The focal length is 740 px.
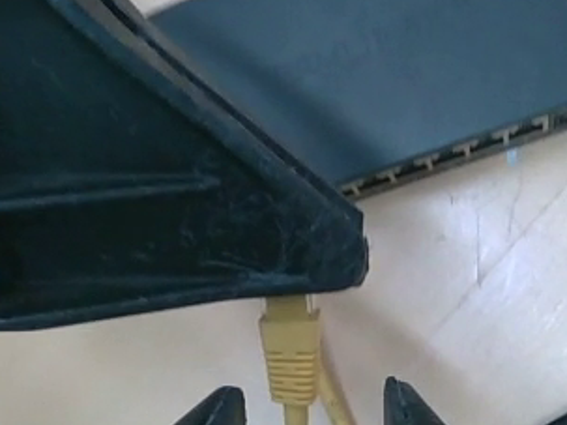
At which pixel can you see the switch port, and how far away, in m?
[457,160], 0.274 m

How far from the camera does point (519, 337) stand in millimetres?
257

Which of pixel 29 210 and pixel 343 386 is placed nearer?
pixel 29 210

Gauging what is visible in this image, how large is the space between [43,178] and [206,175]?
0.098 feet

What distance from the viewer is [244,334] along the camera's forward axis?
0.960 feet

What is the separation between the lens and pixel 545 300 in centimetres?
25.8

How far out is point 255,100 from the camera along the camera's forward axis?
0.957 feet

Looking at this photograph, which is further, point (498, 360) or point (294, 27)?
point (294, 27)

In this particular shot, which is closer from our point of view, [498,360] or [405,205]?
[498,360]

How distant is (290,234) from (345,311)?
13.6cm

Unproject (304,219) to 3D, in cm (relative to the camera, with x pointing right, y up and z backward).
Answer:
(0.4, -0.2, -15.1)

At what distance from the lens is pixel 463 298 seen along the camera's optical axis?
26.8cm

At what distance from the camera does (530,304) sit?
0.259 meters

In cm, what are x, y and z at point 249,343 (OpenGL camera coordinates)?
(-1.3, -5.2, -29.1)

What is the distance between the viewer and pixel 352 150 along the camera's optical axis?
0.272 meters

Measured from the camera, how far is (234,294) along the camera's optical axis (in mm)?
155

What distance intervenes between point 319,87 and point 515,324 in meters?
0.114

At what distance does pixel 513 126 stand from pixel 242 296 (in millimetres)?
142

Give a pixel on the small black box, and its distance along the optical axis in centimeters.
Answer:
(371, 38), 28.2 centimeters
